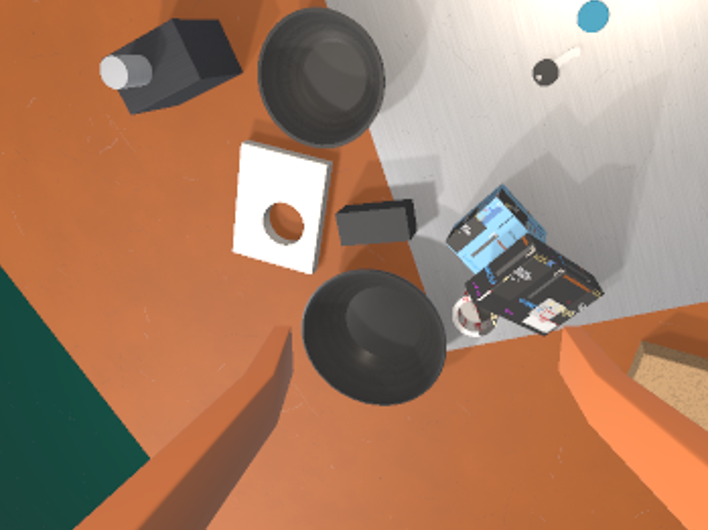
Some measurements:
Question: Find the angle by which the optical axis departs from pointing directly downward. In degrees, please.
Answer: 28

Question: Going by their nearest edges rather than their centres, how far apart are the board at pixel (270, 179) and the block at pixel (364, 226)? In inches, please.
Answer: 0.7

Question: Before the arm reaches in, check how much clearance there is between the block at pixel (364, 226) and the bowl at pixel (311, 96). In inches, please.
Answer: 2.1

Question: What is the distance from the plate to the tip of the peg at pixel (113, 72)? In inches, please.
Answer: 1.1

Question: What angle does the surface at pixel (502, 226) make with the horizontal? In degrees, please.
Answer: 1

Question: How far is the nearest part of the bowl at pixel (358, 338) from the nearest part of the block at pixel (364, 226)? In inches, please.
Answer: 0.8

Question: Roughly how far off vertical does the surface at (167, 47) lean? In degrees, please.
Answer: 90

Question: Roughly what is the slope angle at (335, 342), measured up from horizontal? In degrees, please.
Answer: 43

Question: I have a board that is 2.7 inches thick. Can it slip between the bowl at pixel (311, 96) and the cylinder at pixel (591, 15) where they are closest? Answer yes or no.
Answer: Yes.

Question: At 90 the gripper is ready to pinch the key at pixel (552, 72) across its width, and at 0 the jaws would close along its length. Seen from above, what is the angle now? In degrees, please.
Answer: 45

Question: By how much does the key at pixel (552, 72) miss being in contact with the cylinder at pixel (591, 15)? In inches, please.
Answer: 0.4

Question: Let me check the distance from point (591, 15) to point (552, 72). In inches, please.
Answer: 2.0

